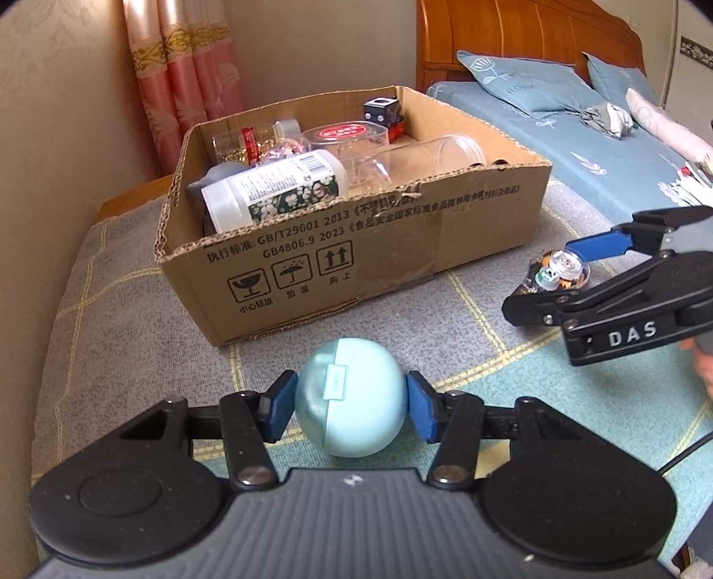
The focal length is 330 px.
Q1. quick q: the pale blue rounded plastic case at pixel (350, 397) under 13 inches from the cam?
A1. yes

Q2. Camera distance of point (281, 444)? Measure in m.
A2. around 0.158 meters

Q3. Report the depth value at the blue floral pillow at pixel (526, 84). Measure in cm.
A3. around 88.2 centimeters

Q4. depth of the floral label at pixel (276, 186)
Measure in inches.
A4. around 6.9 inches

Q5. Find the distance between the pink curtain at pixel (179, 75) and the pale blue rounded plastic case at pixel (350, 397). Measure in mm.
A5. around 656 millimeters

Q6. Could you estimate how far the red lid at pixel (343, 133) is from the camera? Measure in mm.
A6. around 265 millimeters

